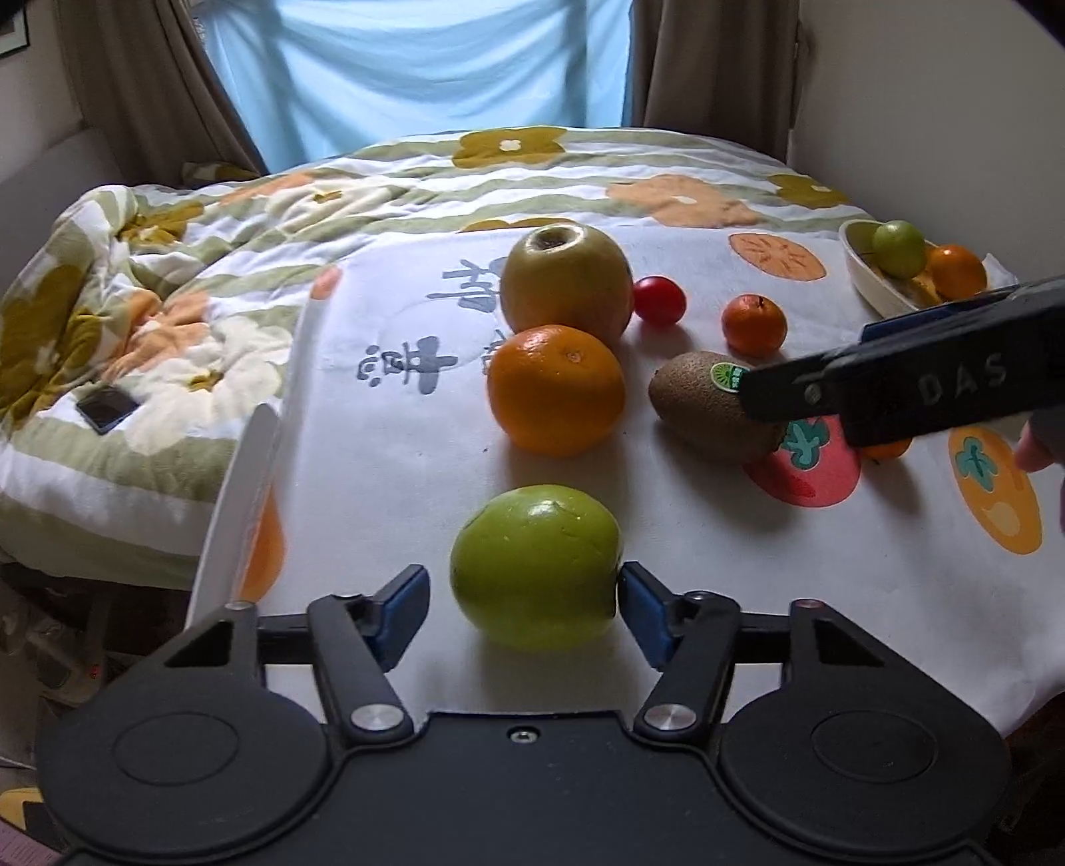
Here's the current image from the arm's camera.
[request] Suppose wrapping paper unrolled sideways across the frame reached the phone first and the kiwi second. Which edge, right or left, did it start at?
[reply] left
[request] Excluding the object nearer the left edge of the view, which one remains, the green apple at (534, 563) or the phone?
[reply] the green apple
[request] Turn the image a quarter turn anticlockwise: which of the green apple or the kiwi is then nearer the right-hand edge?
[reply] the green apple
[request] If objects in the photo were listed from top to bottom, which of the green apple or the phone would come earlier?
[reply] the phone
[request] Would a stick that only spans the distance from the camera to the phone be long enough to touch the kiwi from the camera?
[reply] yes
